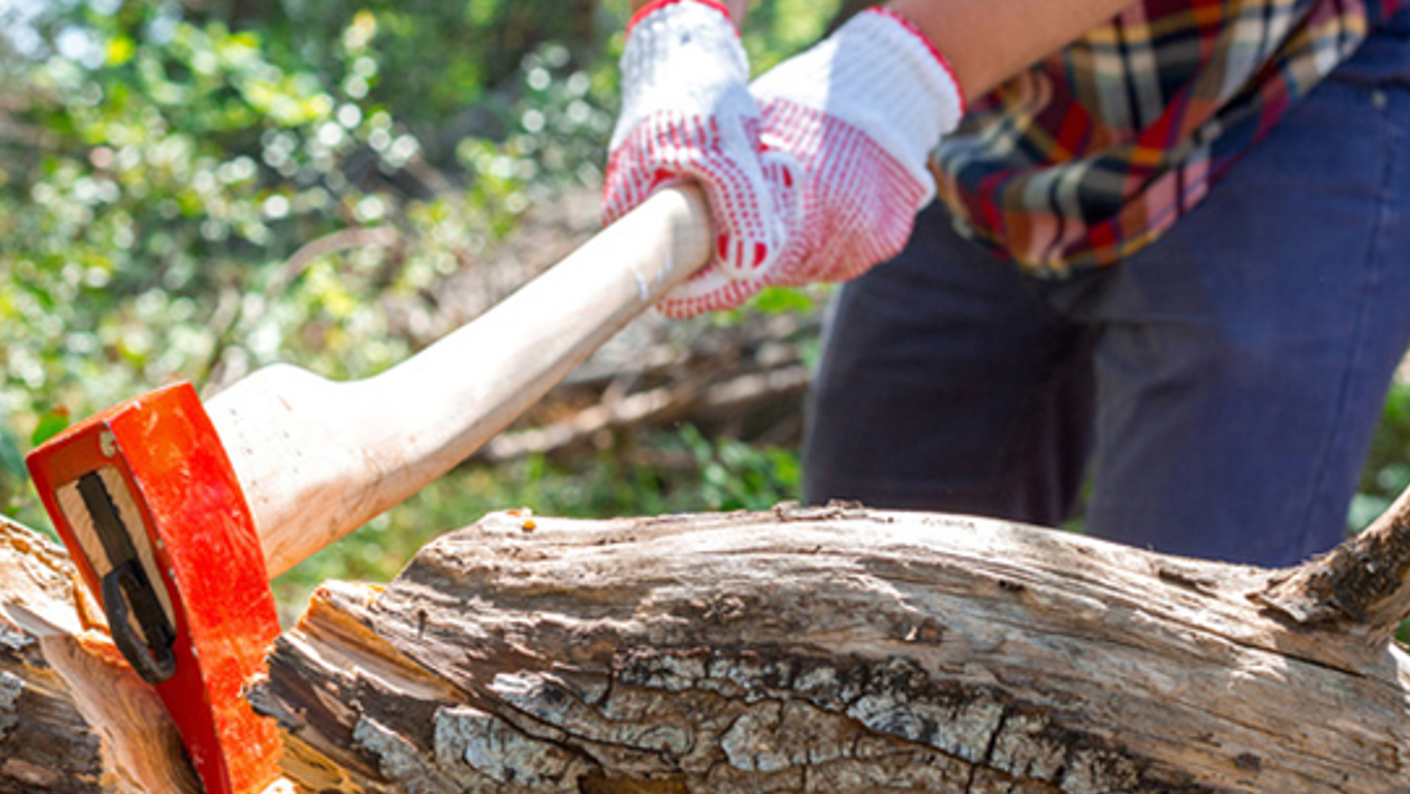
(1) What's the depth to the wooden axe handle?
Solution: around 918 mm
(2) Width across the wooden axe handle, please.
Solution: around 50 mm
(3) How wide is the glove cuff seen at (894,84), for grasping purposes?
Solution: around 81 mm
